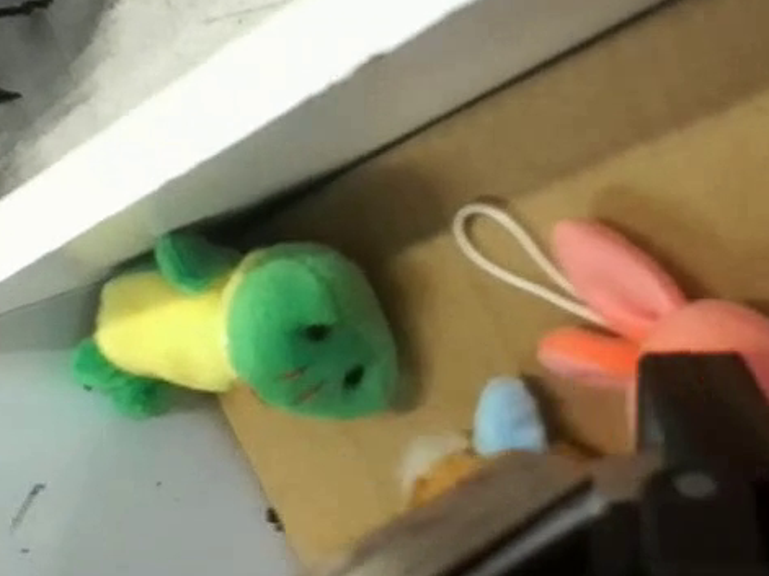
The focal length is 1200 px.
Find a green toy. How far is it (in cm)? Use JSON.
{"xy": [213, 322], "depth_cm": 24.3}
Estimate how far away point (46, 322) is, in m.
0.27
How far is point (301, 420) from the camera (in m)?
0.28
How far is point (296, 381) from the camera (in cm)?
23.9
